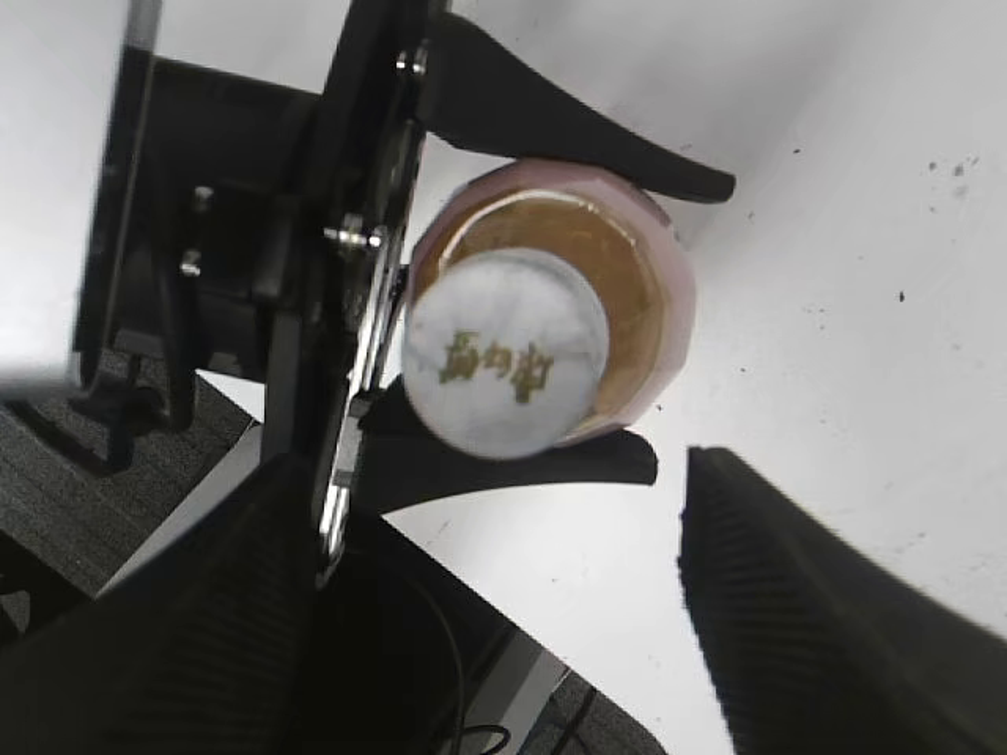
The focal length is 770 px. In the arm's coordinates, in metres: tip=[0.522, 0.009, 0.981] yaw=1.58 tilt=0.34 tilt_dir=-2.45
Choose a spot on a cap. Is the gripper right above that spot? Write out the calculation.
Cap: pixel (504, 356)
Spot straight below the gripper: (540, 434)
Offset right in the picture ≈ 0.004 m
Offset up in the picture ≈ 0.028 m
Picture right, in the arm's axes = (cos(yaw), sin(yaw)) = (cos(1.58), sin(1.58)) = (-0.009, 1.000)
Picture up, in the arm's axes = (-sin(yaw), cos(yaw)) = (-1.000, -0.009)
Move = offset right × picture right + offset up × picture up = 0.004 × (-0.009, 1.000) + 0.028 × (-1.000, -0.009) = (-0.028, 0.004) m
New position = tip + move = (0.522, 0.009) + (-0.028, 0.004) = (0.494, 0.013) m
Distance to move = √((-0.028)² + 0.004²) = 0.028 m
Lined up (within 0.02 m)? 0.028 ≥ 0.02, so no
